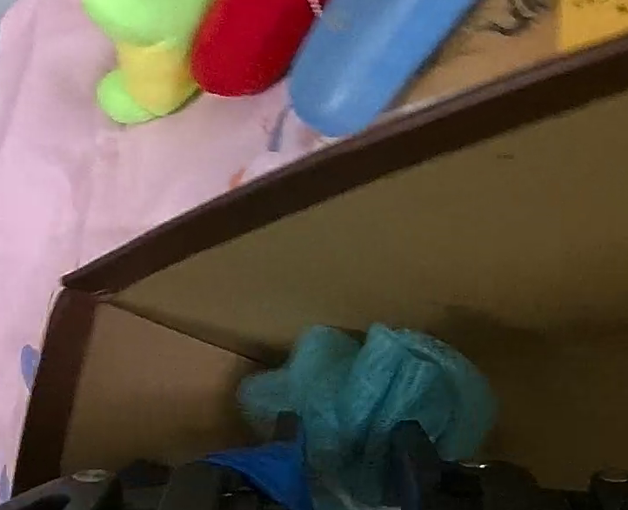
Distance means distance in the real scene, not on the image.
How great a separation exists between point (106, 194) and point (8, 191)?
0.120 meters

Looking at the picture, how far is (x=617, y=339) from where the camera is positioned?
5.92 inches

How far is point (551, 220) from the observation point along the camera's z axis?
0.111m

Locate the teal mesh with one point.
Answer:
[387,385]

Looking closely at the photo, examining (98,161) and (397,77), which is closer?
(397,77)

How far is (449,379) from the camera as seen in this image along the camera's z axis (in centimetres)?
12.9

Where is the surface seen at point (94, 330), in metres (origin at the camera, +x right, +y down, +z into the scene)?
(-0.057, 0.019, 0.160)

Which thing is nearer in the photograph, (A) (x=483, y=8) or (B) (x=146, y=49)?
(A) (x=483, y=8)

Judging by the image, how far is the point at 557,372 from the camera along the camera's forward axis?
0.526 ft

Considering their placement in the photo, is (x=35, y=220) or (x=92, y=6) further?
(x=35, y=220)

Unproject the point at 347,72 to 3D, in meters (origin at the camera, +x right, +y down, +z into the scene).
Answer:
(0.012, -0.068, 0.237)

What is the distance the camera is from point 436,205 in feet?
0.375

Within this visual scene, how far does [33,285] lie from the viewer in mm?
448

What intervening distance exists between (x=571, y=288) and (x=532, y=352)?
37mm

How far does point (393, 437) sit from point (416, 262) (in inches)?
1.43

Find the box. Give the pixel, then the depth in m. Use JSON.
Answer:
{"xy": [613, 192], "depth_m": 0.100}

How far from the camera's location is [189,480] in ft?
0.278

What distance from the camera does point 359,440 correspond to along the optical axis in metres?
0.127

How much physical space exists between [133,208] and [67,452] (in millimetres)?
255
